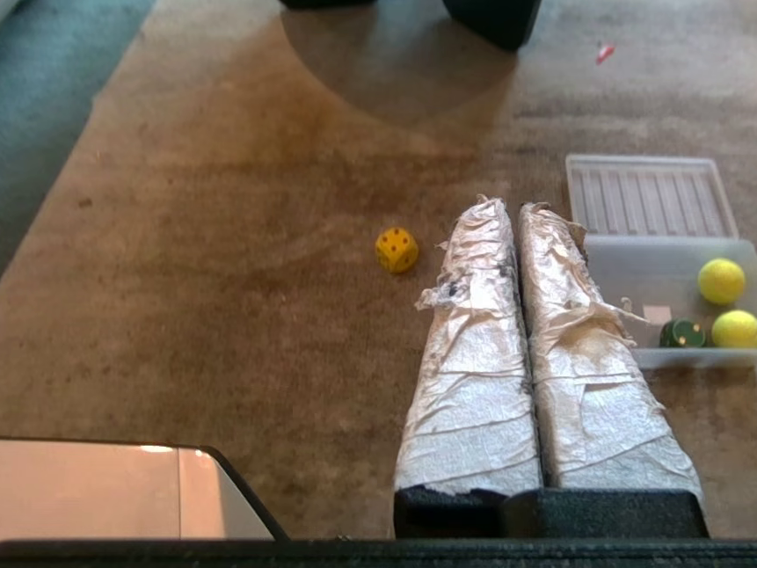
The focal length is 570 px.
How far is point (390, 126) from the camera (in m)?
1.055
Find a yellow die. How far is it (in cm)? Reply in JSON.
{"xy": [396, 249], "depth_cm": 84.3}
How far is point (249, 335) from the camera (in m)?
0.814
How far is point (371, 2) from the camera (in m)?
1.274
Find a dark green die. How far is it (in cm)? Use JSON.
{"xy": [682, 334], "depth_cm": 77.1}
